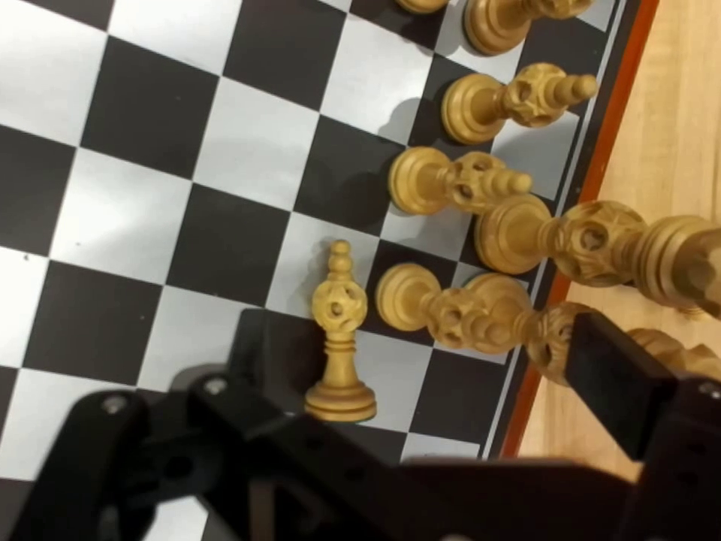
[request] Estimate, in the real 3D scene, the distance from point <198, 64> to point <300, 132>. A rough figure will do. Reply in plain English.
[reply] approx 4 cm
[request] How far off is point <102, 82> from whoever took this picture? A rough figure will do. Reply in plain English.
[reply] Its depth is about 18 cm.
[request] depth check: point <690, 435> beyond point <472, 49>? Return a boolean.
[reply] False
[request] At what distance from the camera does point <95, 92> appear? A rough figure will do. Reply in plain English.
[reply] Around 18 cm.
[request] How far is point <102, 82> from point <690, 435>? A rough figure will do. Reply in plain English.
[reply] Somewhere around 19 cm.
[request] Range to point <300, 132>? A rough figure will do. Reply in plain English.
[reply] It's 21 cm away.
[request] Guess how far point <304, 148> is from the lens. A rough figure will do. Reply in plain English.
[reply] 21 cm.
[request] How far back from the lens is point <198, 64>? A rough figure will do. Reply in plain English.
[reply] I'd estimate 19 cm.
